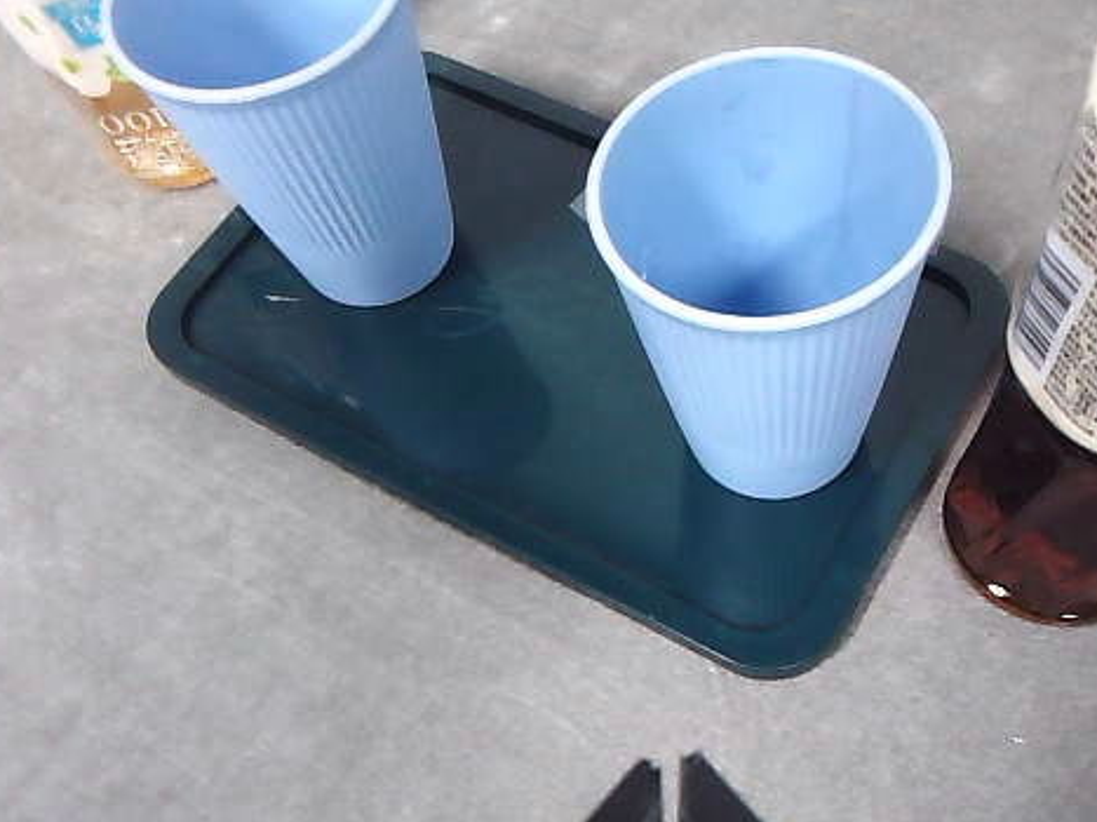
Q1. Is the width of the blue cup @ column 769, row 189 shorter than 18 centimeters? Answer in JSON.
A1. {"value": true}

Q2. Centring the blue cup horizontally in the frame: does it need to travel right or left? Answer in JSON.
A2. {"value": "left"}

